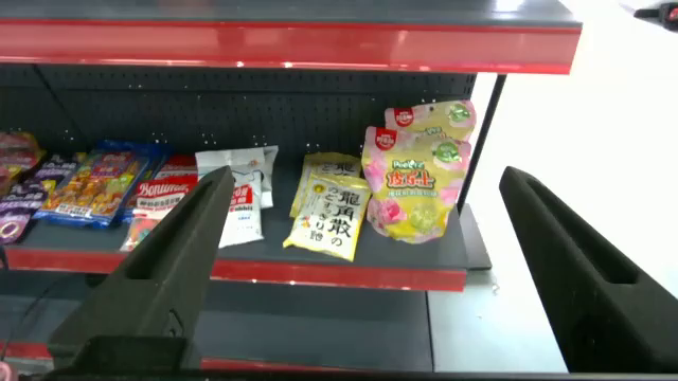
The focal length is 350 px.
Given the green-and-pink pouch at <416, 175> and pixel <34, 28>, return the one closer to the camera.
Pixel <34, 28>.

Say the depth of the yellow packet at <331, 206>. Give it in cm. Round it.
69cm.

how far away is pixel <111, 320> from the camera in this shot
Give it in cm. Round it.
7cm.

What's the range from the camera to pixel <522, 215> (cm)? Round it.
11cm.

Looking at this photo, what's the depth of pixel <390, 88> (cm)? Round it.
72cm.

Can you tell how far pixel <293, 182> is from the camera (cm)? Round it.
78cm.

